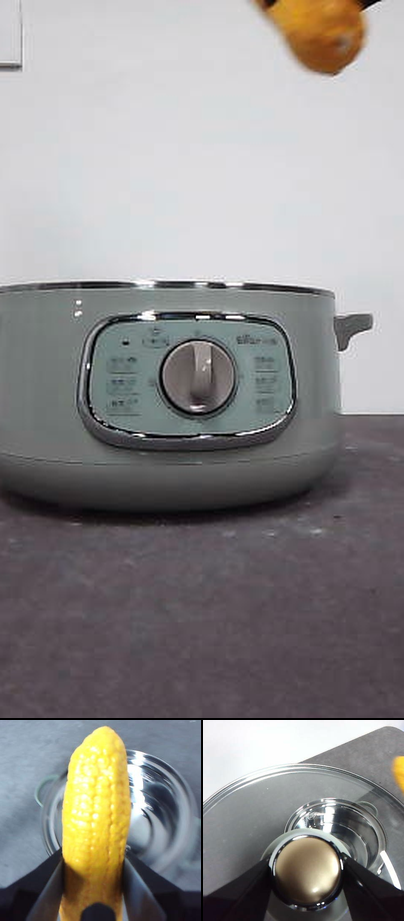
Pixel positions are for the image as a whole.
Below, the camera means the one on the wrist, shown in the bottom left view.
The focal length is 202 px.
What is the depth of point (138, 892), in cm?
9.3
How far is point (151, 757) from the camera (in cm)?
32.8
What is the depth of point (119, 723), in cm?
58.5
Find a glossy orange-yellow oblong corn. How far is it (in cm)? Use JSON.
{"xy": [96, 809], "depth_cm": 9.5}
